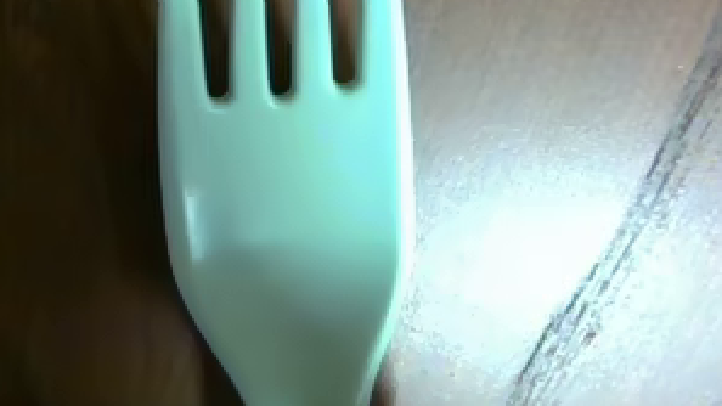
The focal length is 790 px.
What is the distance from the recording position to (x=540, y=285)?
0.320 feet

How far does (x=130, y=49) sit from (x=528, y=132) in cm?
4.3

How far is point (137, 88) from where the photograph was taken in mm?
78

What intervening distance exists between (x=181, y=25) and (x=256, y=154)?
0.014 metres

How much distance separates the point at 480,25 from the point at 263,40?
2.3cm

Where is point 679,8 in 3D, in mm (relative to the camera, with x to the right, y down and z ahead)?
(32, -20, 89)

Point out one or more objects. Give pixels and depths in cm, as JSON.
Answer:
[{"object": "white fork", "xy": [283, 207], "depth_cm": 7.9}]

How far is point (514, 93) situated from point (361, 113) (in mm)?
19

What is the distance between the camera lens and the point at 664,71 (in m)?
0.091

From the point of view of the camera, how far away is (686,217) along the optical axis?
99mm

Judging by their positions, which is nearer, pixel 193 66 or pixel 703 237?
pixel 193 66

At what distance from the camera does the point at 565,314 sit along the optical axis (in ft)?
0.327

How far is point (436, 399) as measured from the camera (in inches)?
3.94

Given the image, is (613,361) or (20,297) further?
(613,361)

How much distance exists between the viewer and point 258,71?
7.4 cm

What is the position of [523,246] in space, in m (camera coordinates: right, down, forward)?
(0.018, 0.005, 0.095)

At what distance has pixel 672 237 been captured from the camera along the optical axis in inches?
3.91

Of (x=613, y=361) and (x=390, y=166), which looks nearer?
(x=390, y=166)
